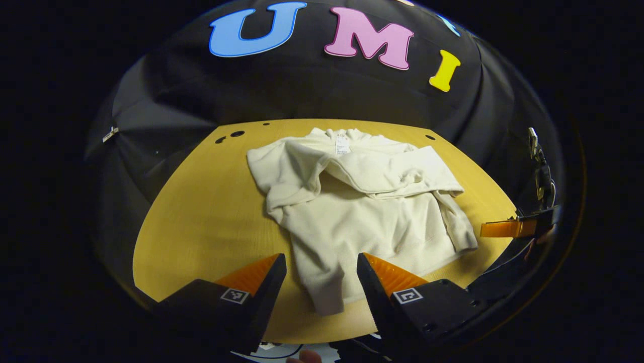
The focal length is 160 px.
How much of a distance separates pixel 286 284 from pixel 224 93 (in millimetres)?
647

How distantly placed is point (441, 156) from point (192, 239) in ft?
2.425

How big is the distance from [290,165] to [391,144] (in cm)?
33.6

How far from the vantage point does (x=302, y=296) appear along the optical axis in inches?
5.62

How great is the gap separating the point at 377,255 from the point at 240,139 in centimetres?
51.2

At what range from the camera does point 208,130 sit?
0.522 meters

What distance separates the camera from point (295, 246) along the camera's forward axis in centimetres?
19.0

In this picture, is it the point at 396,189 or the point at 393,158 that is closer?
the point at 396,189

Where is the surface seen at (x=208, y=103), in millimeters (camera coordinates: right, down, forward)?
(-425, -350, 419)

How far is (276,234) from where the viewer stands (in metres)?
0.213

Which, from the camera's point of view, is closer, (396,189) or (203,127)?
(396,189)

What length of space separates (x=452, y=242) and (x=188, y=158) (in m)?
0.689

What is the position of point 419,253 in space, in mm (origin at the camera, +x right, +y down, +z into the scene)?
(138, 108, 175)

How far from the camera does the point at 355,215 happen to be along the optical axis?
8.83 inches

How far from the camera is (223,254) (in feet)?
0.574

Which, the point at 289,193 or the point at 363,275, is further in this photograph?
the point at 289,193

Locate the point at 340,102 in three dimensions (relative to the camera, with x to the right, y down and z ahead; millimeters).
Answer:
(80, -370, 558)

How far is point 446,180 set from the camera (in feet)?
0.950

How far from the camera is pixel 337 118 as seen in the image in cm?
61.9

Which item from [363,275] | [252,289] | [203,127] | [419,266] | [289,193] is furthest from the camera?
[203,127]

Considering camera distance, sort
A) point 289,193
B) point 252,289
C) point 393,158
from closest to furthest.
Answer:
point 252,289 < point 289,193 < point 393,158

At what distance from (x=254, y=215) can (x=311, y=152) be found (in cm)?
14.8

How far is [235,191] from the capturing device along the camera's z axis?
0.900 feet
